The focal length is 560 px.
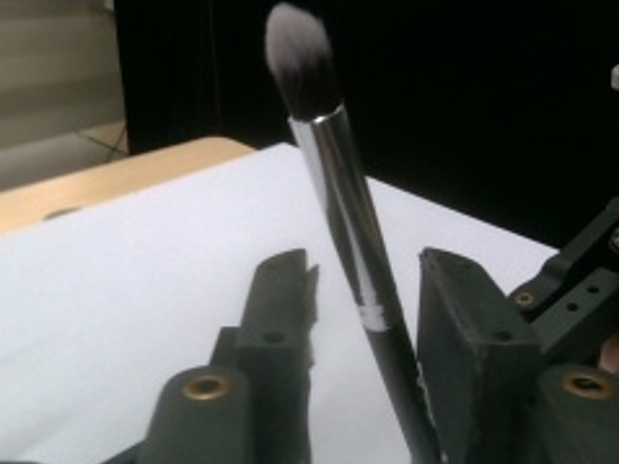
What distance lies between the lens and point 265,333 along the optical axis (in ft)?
0.250

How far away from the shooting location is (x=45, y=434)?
0.843 ft

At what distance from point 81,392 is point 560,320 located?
0.231 meters

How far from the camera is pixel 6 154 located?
181.5 cm

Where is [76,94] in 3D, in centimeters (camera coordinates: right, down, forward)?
(-68.6, -40.2, 167.5)

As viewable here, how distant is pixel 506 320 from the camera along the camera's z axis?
0.252ft

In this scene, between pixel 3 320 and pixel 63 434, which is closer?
pixel 63 434

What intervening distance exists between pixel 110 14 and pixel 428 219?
4.867ft

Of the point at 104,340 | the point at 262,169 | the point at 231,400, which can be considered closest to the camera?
the point at 231,400

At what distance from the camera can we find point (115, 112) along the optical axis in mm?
1819

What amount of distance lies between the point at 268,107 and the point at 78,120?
2.245 feet

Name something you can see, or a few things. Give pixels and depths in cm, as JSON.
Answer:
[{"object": "makeup brush", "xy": [350, 216], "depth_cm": 8.4}]

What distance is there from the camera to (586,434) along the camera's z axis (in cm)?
5.9

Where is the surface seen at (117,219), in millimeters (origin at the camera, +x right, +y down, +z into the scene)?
(-150, -10, 439)

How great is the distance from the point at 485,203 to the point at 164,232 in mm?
769

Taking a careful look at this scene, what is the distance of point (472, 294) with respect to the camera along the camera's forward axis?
0.085 meters

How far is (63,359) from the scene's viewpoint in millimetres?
301

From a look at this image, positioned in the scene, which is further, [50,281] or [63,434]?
[50,281]
